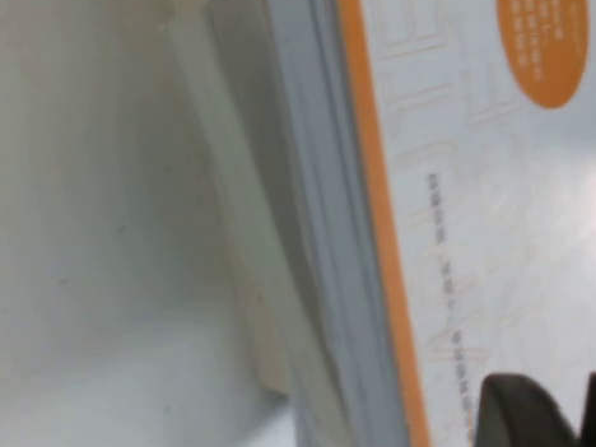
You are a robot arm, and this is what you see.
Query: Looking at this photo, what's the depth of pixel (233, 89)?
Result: Approximately 202 mm.
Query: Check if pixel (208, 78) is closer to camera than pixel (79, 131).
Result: yes
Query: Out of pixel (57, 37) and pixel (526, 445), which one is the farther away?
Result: Pixel (57, 37), by depth.
